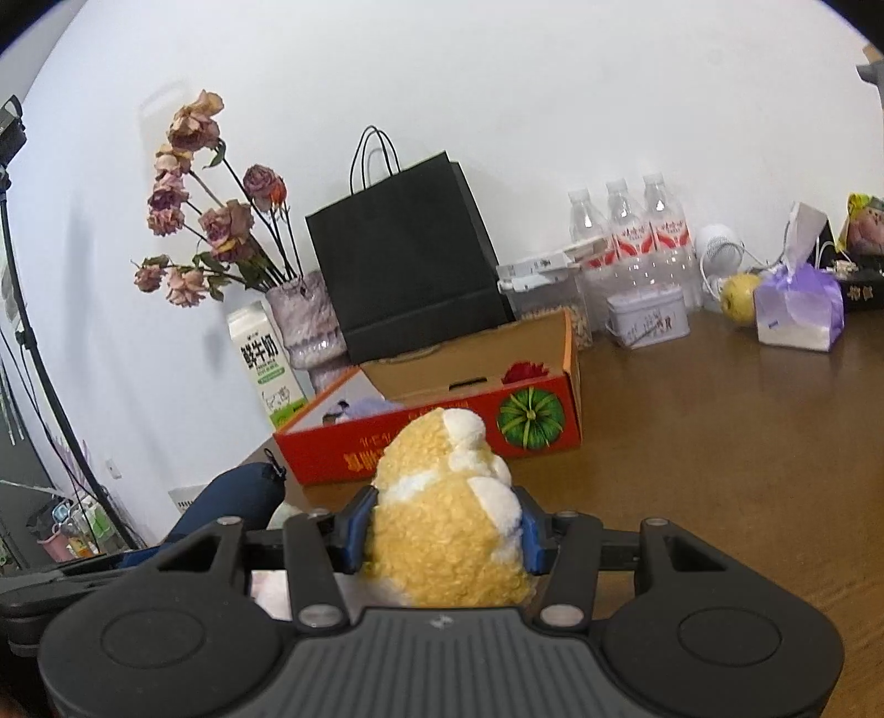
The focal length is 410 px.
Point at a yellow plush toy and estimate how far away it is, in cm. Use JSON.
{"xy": [443, 544], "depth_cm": 9.6}
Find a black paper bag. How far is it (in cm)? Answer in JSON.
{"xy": [406, 258], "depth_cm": 56.7}
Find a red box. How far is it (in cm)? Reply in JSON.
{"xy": [458, 372], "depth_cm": 60.0}
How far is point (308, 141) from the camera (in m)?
0.627
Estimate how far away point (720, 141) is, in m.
0.456
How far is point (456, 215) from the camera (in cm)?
51.8
